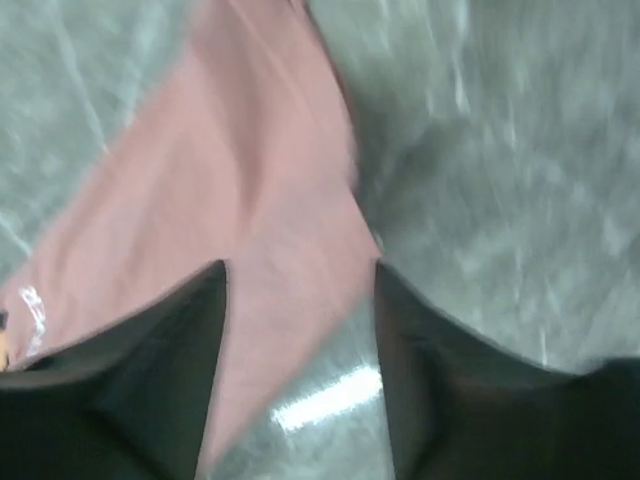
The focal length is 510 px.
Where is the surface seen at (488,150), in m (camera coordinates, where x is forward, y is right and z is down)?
(0.263, 0.089, -0.047)

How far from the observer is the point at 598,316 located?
26.1cm

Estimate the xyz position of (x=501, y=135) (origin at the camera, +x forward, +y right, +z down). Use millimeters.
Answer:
(259, 94, -54)

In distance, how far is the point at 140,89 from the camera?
32.7 centimetres

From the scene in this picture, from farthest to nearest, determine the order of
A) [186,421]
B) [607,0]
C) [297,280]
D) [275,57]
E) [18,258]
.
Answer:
[18,258] → [297,280] → [275,57] → [607,0] → [186,421]

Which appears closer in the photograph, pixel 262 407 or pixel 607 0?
pixel 607 0

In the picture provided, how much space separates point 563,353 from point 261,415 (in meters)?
0.192

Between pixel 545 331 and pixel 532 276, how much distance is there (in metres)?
0.031

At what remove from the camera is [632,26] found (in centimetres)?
23.0

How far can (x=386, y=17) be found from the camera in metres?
0.267

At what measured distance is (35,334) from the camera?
37.4 cm

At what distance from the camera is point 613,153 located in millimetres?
244

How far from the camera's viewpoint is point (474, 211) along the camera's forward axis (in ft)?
0.890

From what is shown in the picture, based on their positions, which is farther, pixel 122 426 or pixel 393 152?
pixel 393 152

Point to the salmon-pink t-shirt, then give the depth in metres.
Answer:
(242, 163), 0.291 metres

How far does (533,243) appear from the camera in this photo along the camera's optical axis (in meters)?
0.264

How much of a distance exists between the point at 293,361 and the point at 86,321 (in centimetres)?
15.0

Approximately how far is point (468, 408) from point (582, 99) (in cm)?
23.8
